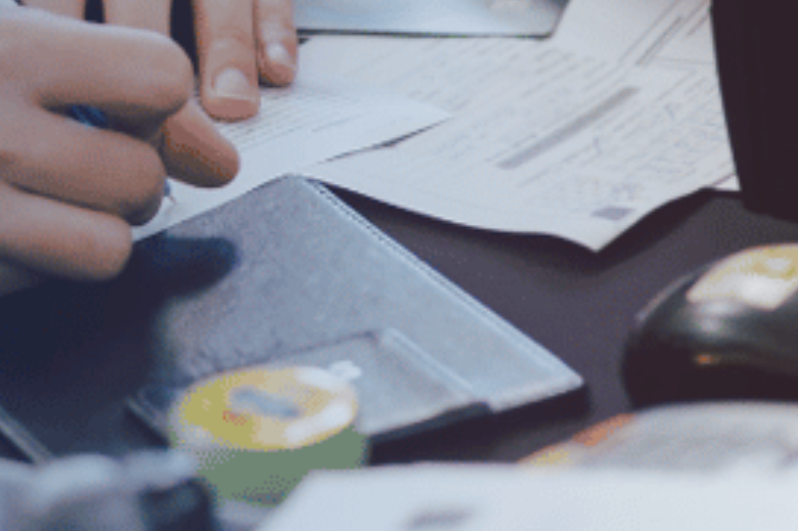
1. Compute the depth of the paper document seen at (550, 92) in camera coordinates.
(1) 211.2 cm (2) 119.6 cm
2
